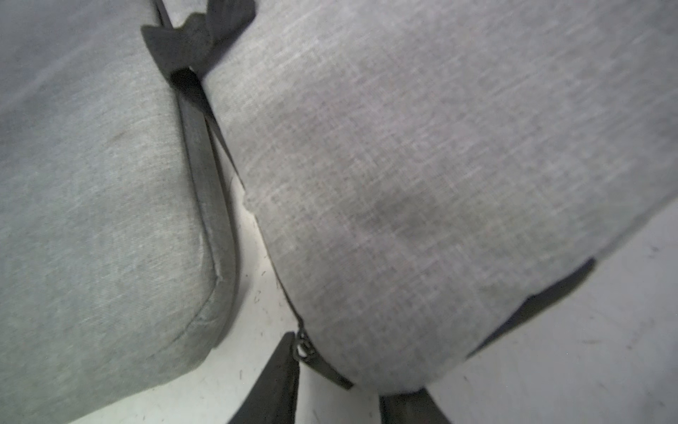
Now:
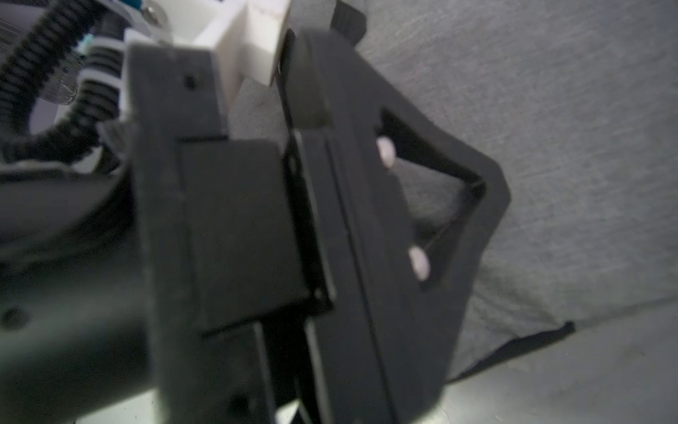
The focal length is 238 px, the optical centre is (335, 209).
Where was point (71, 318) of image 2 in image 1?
moved
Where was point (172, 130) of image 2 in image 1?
moved
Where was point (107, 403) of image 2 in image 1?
moved
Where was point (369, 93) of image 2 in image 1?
moved
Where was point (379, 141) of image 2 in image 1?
moved
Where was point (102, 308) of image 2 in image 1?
moved
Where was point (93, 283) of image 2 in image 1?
moved
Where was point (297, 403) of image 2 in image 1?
moved
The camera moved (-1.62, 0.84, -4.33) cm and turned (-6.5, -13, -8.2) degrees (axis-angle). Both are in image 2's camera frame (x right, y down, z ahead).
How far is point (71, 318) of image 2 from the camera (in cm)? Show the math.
In image 1: it moved, so can't triangulate
Depth by eye ≈ 5.3 cm
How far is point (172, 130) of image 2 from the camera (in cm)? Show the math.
In image 1: it moved, so can't triangulate
Depth by eye ≈ 5.0 cm
